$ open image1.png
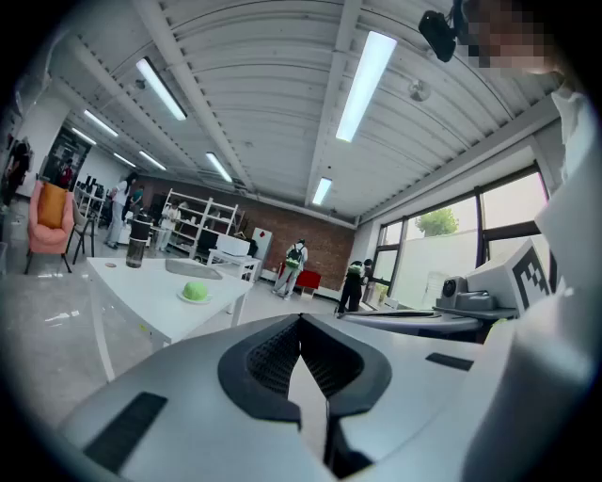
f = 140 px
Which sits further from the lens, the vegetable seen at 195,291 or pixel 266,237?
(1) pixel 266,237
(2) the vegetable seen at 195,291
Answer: 1
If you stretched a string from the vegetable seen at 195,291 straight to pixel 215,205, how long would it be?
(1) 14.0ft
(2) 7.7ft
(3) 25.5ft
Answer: 1
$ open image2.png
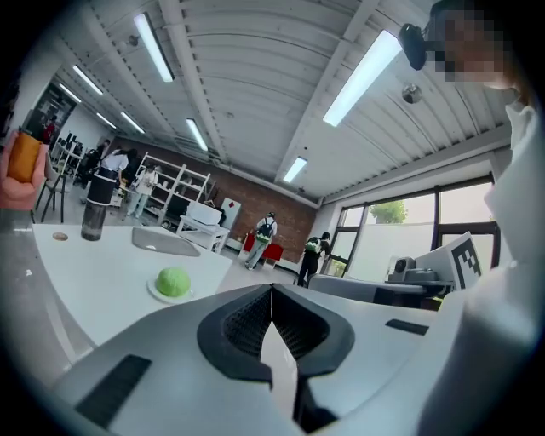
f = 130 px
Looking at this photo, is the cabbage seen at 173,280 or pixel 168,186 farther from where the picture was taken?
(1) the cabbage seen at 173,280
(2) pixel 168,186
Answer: 2
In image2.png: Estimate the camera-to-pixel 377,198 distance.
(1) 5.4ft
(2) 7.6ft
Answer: 2
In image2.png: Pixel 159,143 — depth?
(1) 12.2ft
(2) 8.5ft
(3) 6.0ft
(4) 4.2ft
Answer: 1
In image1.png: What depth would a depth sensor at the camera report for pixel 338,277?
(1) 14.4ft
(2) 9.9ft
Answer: 1
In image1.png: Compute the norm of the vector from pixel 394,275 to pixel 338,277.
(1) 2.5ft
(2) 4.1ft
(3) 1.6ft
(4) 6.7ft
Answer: 4
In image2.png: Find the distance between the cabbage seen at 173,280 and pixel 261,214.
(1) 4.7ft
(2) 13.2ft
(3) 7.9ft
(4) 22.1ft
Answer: 2
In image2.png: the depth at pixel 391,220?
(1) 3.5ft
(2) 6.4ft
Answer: 2
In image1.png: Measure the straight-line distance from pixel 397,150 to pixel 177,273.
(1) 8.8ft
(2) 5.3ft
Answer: 1
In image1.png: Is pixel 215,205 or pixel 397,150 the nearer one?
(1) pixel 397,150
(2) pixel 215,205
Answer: 1
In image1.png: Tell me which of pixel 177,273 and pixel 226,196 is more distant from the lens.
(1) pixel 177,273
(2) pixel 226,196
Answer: 2
